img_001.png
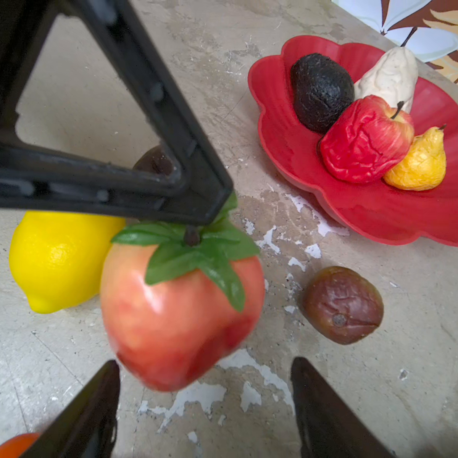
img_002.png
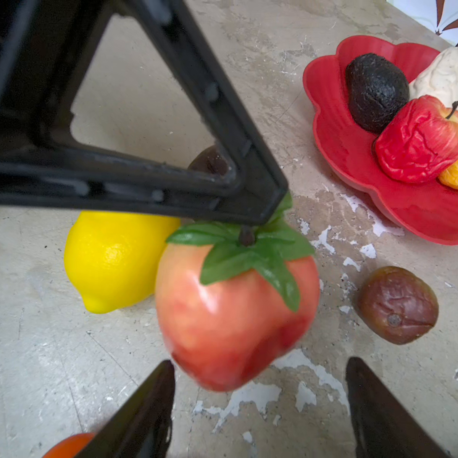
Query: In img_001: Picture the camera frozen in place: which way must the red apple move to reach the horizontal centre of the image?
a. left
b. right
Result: a
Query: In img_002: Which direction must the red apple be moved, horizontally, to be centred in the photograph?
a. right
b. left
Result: b
